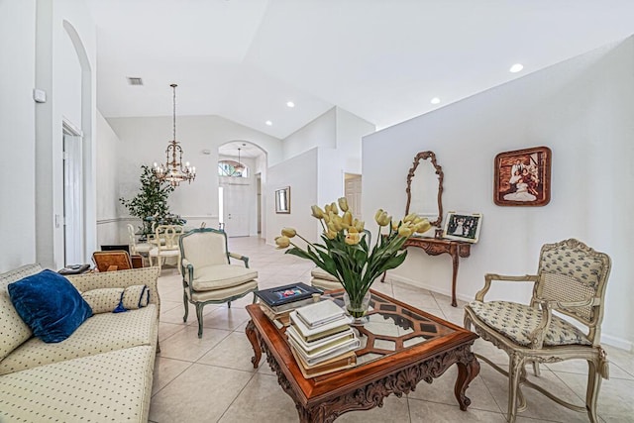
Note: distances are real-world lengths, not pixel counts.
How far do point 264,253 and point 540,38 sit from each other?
21.1ft

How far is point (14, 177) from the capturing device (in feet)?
6.69

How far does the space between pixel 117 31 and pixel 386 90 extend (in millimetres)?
4467

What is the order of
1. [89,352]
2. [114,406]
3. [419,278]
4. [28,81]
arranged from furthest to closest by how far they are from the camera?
[419,278]
[28,81]
[89,352]
[114,406]

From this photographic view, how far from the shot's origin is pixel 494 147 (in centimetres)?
311

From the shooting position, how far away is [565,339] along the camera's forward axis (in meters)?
1.50

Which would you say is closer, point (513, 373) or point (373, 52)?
point (513, 373)

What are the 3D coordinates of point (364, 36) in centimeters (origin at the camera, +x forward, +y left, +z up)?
(390, -68, 253)

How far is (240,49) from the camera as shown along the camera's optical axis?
485 cm

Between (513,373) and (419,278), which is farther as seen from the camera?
(419,278)

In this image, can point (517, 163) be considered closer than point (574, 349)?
No

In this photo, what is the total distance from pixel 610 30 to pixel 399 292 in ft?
13.0

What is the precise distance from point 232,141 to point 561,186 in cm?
765

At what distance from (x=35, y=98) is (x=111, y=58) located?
3.29 metres

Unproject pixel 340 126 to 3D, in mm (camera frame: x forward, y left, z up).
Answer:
(6406, -551, 2017)

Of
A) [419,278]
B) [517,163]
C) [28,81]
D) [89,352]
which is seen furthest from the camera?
[419,278]

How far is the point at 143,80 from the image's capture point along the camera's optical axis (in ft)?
18.4

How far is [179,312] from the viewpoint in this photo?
9.98ft

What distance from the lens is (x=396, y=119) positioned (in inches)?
247

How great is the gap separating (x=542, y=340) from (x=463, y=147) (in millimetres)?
2566

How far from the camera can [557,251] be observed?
191 centimetres

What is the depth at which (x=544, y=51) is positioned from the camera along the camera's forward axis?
3.59 metres

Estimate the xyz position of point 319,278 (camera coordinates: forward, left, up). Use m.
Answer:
(2.95, -0.03, -0.73)
